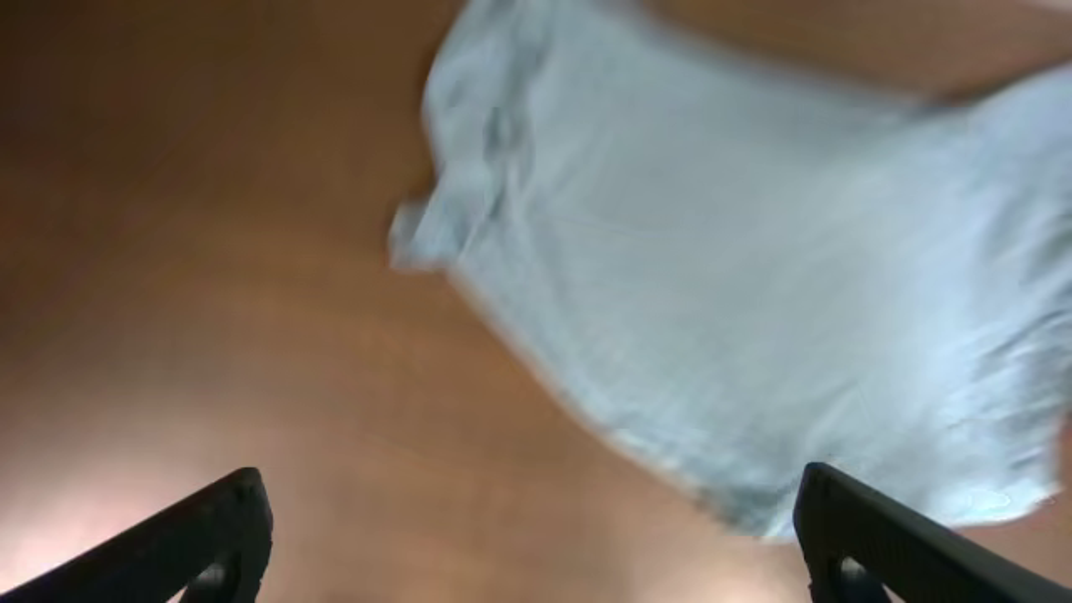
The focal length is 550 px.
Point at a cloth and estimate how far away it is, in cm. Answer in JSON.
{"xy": [754, 240], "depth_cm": 49.4}
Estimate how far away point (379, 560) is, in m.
0.439
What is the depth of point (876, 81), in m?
0.519
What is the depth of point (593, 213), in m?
0.482
